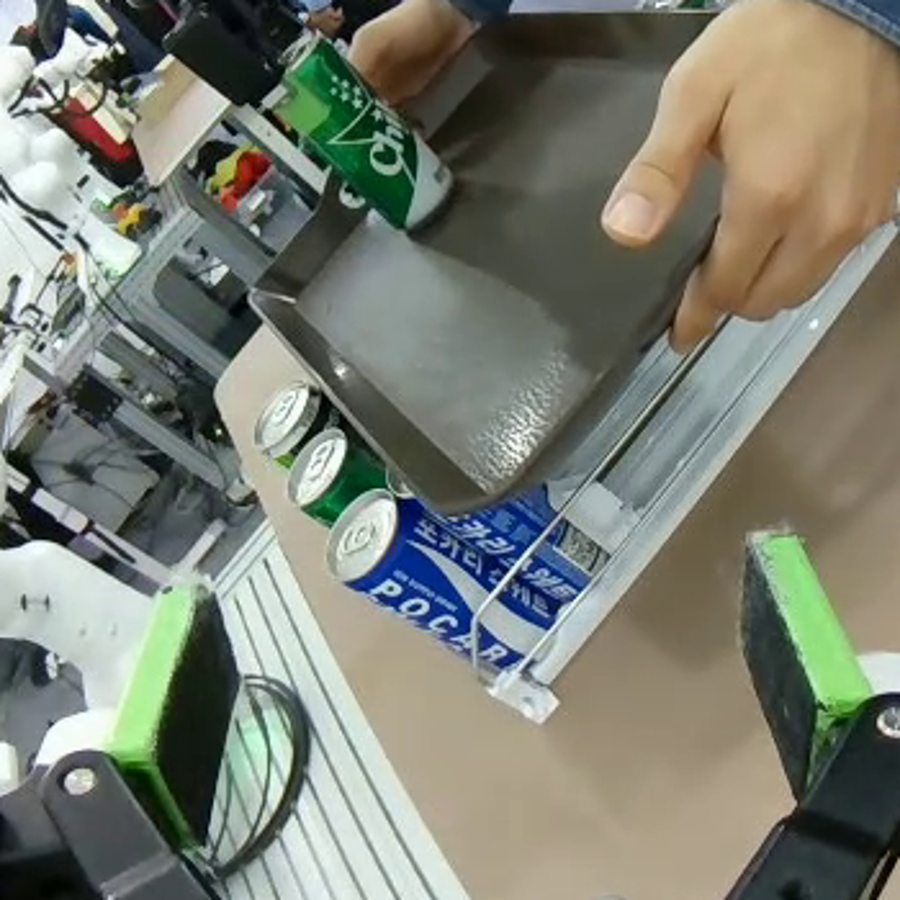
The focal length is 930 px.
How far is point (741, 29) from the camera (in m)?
0.33
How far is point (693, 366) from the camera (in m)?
0.58
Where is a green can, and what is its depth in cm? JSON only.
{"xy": [376, 153], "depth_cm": 55.1}
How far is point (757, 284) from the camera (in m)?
0.35
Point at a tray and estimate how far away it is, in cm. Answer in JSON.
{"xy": [474, 338], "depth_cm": 49.7}
